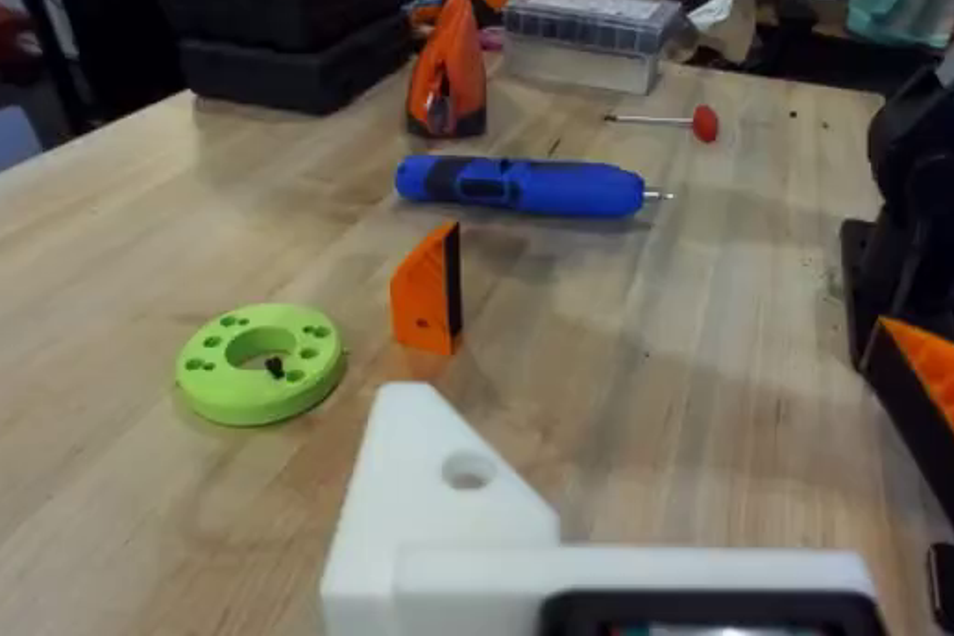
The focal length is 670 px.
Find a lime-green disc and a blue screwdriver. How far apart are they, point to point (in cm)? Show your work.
Lime-green disc: at (246, 389), depth ~ 35.9 cm
Blue screwdriver: at (533, 185), depth ~ 54.0 cm
Offset in the image plane ~ 20.4 cm
Depth offset = 54.0 - 35.9 = 18.1 cm
Total distance = sqrt(offset in the image plane**2 + depth offset**2) = sqrt(20.4**2 + 18.1**2) = 27.3 cm
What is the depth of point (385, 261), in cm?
49.9
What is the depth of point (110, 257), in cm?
48.2
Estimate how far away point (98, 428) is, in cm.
35.7
